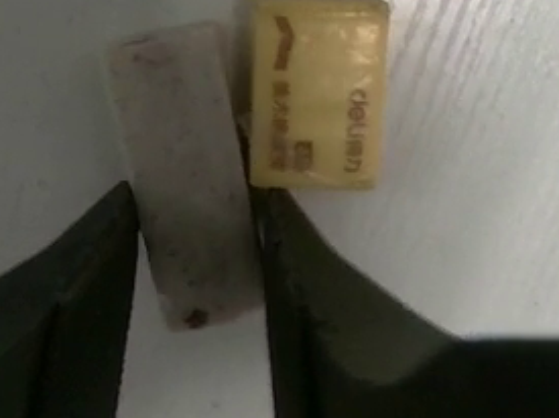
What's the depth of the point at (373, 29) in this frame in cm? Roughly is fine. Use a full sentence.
Judging by eye, the point at (373, 29) is 13 centimetres from the camera.
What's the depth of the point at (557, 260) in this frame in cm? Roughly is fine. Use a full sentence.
Judging by eye, the point at (557, 260) is 16 centimetres from the camera.
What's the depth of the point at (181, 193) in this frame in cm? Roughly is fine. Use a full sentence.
Judging by eye, the point at (181, 193) is 14 centimetres from the camera.
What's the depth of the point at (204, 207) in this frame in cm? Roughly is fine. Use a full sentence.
Judging by eye, the point at (204, 207) is 14 centimetres from the camera.
